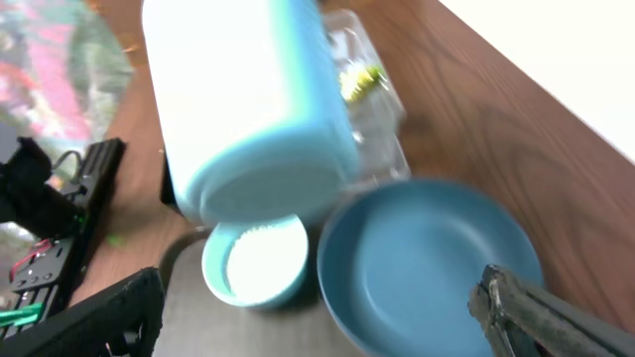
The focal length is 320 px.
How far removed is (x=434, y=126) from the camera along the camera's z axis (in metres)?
0.51

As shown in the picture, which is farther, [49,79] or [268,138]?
[49,79]

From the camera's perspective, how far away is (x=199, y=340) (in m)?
0.35

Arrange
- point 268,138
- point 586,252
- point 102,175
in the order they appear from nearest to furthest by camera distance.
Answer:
point 268,138 → point 586,252 → point 102,175

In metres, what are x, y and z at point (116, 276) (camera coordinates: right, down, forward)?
(-0.274, 0.137, 0.442)

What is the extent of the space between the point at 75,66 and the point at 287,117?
1.14m

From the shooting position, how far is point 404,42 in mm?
706

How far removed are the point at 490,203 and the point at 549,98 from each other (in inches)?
11.48

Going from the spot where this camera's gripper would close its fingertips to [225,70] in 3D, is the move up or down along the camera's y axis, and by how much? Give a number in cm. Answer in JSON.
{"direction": "up", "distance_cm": 6.7}

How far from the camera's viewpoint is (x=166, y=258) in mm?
444

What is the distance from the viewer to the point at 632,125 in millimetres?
380

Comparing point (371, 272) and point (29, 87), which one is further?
point (29, 87)

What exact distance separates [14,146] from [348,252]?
0.44m

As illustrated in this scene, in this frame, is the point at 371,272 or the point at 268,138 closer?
the point at 268,138

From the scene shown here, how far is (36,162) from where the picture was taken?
1.406 ft

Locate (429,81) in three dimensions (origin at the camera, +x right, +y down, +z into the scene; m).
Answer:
(0.213, -0.177, 0.595)

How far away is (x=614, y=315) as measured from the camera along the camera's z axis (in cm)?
29.8

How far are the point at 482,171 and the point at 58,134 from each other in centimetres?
129.4

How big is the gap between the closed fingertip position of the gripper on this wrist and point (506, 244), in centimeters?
29.8

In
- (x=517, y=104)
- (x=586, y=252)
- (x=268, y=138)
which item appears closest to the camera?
(x=268, y=138)

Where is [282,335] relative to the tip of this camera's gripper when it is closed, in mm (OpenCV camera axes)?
(-34, 134, 245)

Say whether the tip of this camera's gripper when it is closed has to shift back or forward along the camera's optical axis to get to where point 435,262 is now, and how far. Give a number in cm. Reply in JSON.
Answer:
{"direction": "forward", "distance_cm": 26.5}

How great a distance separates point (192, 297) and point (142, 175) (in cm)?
29.0

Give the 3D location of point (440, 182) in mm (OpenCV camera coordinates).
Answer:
(145, 7, 370)

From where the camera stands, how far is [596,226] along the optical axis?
1.173ft

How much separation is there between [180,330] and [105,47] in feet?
2.88

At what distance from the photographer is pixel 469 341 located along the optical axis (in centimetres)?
30.1
